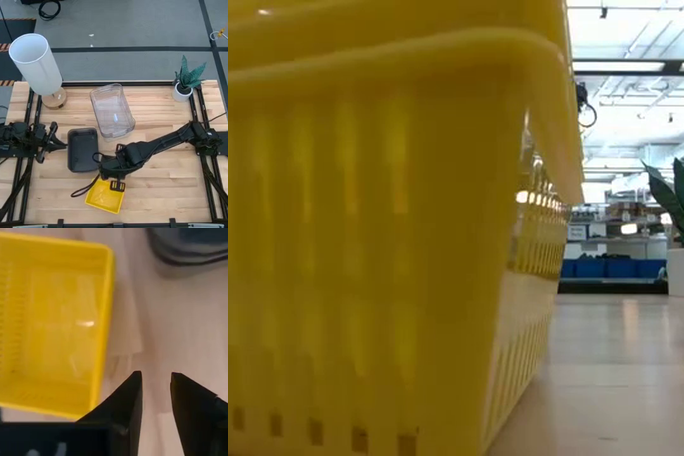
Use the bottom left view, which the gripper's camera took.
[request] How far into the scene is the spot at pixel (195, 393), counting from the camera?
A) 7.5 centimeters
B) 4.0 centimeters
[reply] A
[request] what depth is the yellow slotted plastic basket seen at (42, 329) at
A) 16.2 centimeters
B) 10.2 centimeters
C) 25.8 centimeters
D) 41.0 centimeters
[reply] C
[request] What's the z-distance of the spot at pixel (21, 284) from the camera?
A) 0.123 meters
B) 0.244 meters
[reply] B
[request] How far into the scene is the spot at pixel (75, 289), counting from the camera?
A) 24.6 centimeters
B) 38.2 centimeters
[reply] A
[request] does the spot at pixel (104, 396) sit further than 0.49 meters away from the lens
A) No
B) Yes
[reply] A
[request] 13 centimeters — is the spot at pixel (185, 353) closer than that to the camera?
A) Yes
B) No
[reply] B
